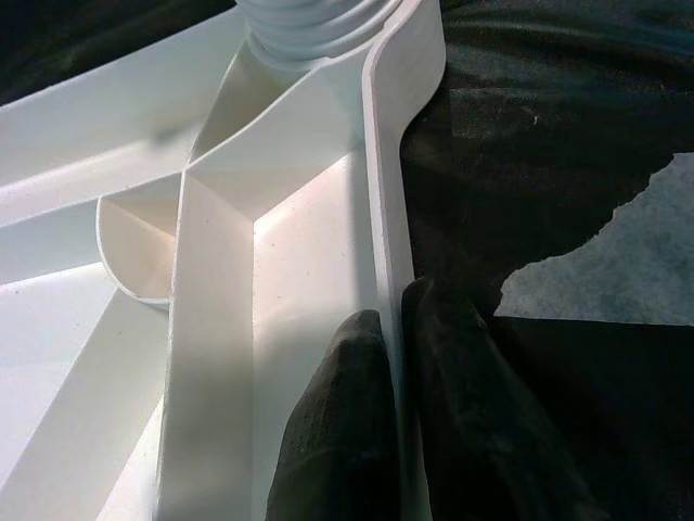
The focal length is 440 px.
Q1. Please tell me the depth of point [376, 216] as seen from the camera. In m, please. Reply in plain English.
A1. Along the camera's viewing axis, point [376, 216] is 0.091 meters out.

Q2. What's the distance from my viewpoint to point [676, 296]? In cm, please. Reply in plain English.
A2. Measured from the camera, point [676, 296] is 9.1 centimeters away.

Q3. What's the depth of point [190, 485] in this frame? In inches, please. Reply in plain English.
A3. Point [190, 485] is at a depth of 4.0 inches.

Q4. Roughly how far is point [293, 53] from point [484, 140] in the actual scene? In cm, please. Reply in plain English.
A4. A string stretched from point [293, 53] to point [484, 140] would measure 6.2 centimeters.

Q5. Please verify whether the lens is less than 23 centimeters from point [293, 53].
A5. Yep

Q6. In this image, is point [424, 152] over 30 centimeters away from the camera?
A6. Nope

